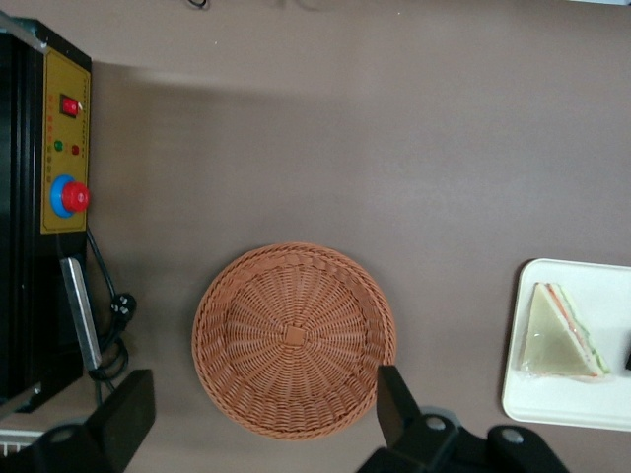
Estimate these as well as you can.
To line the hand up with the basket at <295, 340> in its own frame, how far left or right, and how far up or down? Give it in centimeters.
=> left: 2, then down: 17
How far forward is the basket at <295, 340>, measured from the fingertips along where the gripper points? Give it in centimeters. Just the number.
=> 40
